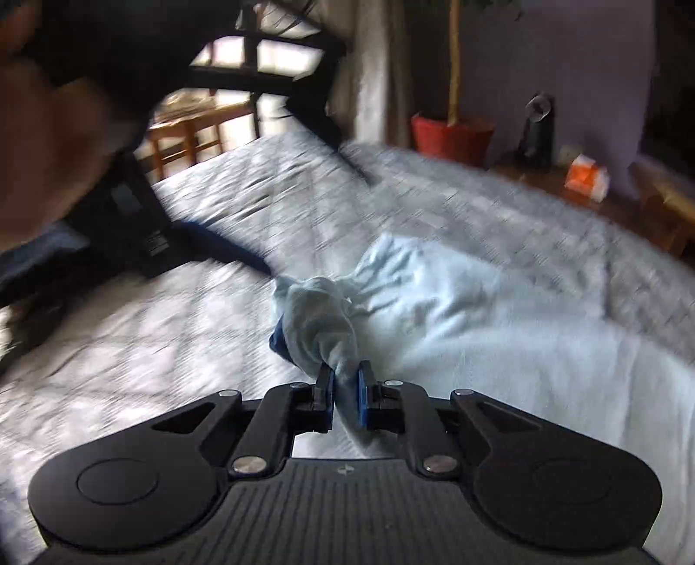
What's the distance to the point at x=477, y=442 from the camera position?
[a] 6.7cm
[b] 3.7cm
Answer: a
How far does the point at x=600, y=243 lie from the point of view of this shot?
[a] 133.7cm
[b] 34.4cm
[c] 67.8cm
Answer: b
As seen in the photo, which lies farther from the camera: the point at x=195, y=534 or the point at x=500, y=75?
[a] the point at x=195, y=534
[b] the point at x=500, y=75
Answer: b
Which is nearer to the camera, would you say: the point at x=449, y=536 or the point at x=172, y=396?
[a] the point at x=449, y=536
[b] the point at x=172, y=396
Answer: a
